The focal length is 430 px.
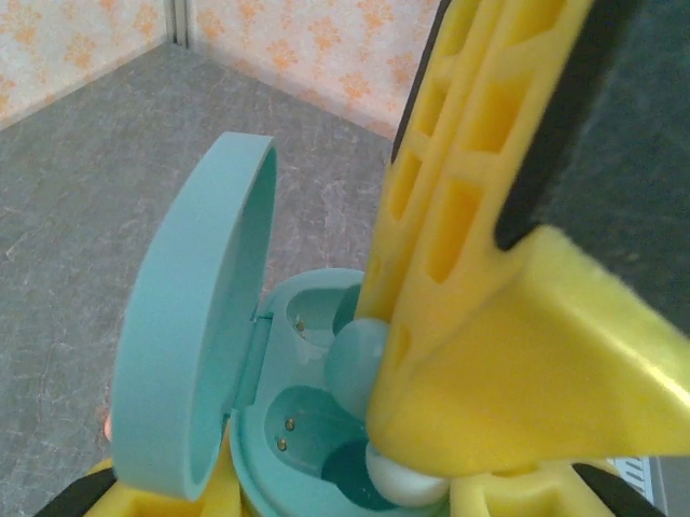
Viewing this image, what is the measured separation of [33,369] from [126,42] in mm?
553

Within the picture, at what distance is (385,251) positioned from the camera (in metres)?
0.067

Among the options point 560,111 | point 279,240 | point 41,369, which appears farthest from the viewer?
point 279,240

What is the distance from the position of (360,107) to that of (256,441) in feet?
2.472

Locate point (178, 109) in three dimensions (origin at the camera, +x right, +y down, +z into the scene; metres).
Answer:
(-0.243, -0.227, 0.636)

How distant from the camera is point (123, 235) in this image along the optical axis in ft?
1.571

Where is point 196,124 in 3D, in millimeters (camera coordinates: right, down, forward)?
(-211, -200, 624)

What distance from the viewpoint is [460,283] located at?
4.1cm

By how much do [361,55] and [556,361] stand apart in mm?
738

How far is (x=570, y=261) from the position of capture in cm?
3.2

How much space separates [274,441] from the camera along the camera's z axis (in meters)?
0.067

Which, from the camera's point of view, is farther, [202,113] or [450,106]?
[202,113]

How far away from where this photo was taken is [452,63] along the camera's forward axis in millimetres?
62

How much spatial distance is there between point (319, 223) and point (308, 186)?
0.225 feet

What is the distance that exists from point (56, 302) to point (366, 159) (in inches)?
17.78

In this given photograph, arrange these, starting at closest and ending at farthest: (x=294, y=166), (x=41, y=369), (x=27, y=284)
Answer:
(x=41, y=369) → (x=27, y=284) → (x=294, y=166)

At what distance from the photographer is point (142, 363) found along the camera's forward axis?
48mm

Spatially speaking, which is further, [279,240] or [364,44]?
[364,44]

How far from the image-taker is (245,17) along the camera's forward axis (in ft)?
2.359

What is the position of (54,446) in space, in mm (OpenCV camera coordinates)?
(-232, 152, 342)

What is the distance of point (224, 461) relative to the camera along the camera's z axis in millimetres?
64

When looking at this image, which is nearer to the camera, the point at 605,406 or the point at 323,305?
the point at 605,406
